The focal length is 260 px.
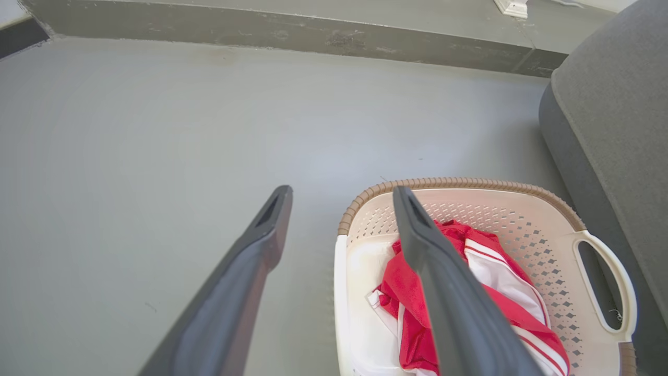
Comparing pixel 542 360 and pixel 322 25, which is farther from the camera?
pixel 322 25

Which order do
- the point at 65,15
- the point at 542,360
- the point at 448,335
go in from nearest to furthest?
the point at 448,335
the point at 542,360
the point at 65,15

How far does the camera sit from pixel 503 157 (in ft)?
1.597

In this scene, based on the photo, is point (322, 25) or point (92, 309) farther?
point (322, 25)

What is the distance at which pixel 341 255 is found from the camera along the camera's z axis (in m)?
0.215

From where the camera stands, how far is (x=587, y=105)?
36.7 centimetres

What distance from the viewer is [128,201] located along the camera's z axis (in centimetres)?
35.0

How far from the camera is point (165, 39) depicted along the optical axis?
0.485 metres

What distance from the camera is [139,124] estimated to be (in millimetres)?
403

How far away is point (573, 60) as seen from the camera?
1.299 feet

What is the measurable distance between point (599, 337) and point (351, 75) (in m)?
0.521

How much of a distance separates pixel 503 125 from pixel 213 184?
0.568 meters

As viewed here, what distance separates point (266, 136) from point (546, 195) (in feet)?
1.299

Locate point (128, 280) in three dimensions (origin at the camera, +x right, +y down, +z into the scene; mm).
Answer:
(-257, 126, 310)

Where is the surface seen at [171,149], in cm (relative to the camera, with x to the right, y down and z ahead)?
(-25.2, -4.8, 39.4)

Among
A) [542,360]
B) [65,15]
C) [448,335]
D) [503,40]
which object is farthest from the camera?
[503,40]

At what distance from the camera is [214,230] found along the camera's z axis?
352mm

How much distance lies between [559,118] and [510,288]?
31.6 cm

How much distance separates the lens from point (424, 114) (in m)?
0.505

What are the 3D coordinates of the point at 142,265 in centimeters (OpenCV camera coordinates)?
(-24.5, 11.0, 31.9)

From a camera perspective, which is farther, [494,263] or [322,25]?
[322,25]

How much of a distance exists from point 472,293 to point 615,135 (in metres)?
0.451

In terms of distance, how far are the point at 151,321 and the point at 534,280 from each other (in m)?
0.474
